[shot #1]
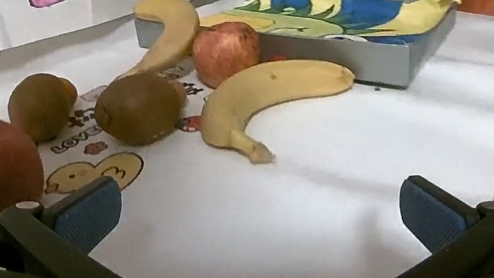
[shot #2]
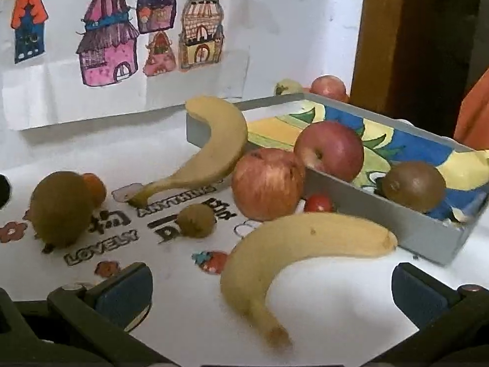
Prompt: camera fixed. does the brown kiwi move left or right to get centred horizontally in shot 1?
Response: Right.

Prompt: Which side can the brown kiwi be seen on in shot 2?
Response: Left.

